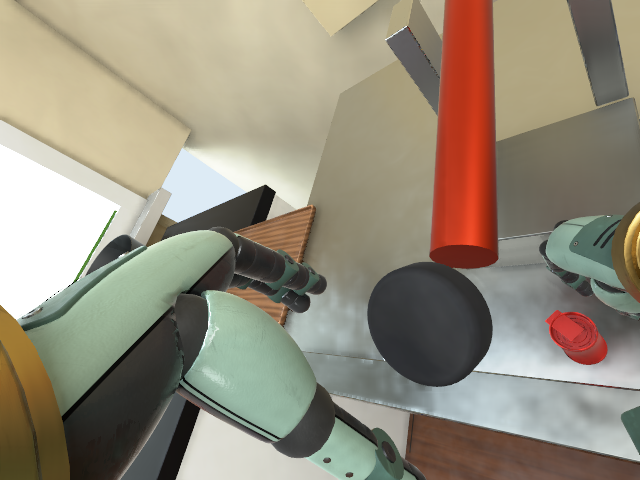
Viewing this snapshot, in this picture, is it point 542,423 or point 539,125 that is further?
point 539,125

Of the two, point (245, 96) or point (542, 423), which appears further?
point (245, 96)

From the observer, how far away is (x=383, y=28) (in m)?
1.054

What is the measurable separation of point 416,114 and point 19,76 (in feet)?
4.847

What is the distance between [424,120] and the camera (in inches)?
23.17

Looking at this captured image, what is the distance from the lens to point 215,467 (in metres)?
0.732

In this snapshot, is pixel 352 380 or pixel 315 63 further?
pixel 315 63

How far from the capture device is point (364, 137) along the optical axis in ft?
2.272

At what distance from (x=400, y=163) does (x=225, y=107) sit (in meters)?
1.187

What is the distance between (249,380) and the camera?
74mm

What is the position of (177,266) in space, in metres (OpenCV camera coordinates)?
(-0.034, 0.006, 0.082)

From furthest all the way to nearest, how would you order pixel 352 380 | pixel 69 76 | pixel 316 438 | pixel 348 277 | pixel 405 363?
pixel 69 76
pixel 348 277
pixel 352 380
pixel 405 363
pixel 316 438

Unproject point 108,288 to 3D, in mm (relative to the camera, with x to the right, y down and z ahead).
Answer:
(-41, 9, 67)

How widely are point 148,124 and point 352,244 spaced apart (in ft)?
4.631

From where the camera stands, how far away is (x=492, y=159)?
0.200 meters

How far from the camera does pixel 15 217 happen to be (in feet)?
3.821

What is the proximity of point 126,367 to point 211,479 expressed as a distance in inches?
33.41

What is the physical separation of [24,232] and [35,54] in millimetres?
694

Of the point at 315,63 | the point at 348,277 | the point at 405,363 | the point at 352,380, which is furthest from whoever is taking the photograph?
the point at 315,63

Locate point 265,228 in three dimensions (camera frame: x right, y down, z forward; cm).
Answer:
(-12.8, -2.7, 79.8)

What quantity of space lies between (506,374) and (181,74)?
1549 mm

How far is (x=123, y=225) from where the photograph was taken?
1.389 metres

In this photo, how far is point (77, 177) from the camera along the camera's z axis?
1.300 metres
